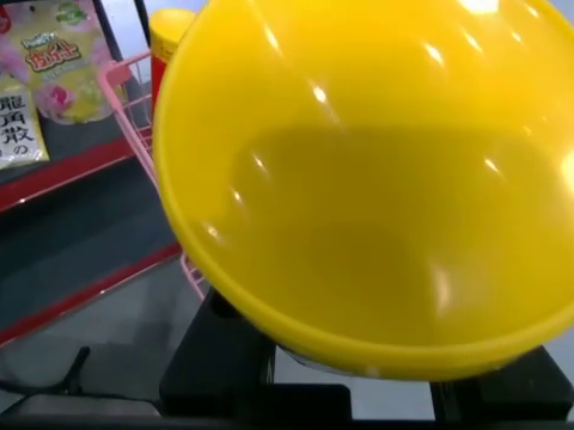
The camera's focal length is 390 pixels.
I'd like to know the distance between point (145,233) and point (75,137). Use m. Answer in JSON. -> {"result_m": 0.390}
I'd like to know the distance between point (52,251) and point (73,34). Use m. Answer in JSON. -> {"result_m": 0.605}
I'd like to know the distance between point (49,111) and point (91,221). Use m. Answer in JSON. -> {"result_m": 0.418}
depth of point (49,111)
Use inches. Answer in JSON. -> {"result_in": 28.0}
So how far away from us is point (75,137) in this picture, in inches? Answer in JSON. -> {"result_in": 28.4}
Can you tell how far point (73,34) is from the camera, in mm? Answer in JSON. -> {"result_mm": 633}
